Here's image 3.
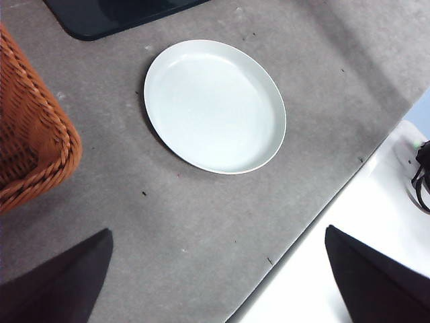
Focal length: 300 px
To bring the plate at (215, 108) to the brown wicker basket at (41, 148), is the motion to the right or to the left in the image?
left

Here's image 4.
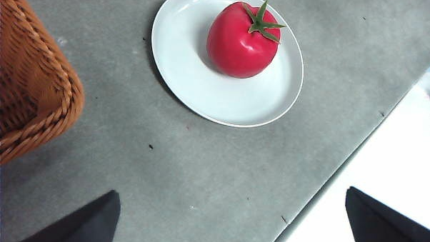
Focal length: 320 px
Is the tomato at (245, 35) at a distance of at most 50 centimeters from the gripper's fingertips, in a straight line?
yes

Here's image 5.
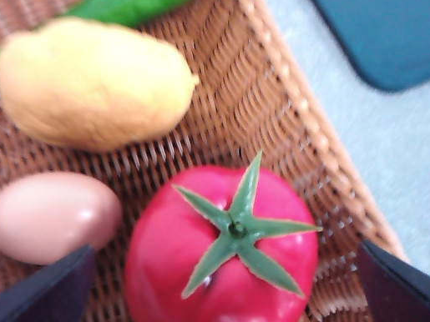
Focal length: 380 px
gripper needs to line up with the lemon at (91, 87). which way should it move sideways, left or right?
left

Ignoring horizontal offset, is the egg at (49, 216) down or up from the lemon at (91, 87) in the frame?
down

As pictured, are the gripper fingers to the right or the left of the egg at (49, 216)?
right

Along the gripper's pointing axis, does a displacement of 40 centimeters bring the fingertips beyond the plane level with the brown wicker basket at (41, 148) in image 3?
yes

